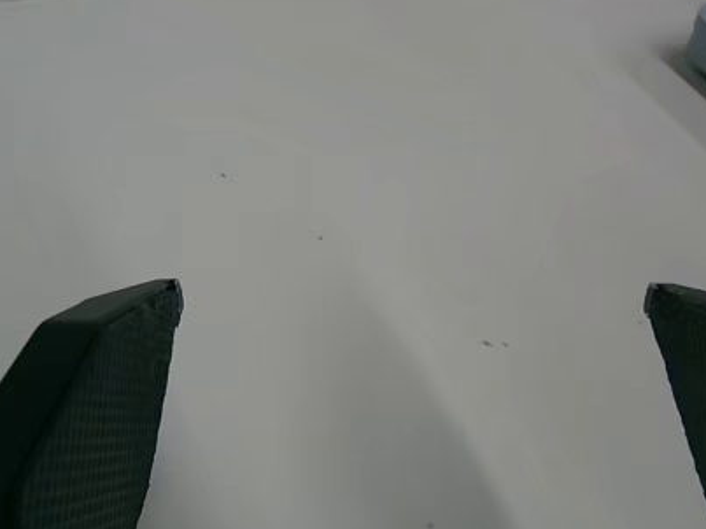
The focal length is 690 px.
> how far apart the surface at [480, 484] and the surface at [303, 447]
Somewhere around 38 mm.
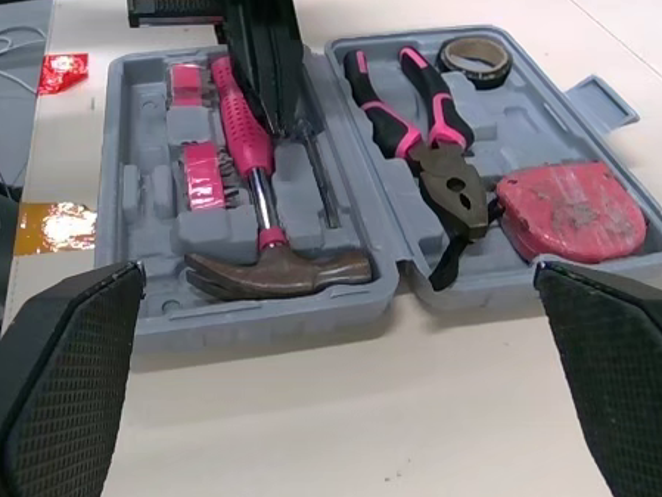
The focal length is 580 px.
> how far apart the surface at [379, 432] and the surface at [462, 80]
Somewhere around 219 mm.
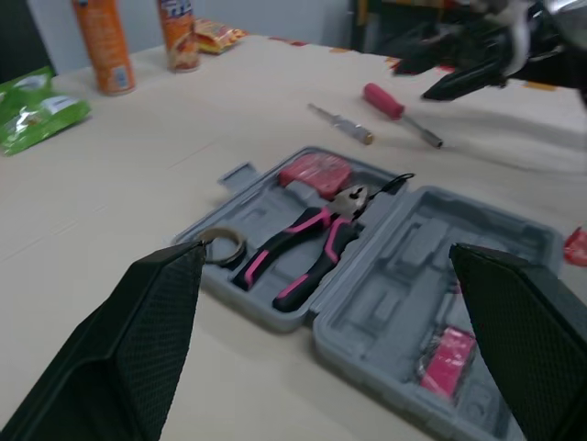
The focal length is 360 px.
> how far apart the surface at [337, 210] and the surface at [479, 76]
Somewhere around 207 mm.
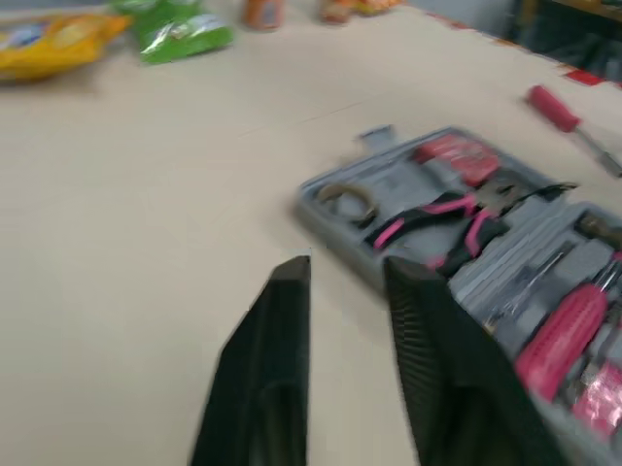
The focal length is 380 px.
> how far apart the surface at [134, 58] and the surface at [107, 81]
Somewhere around 60 mm.
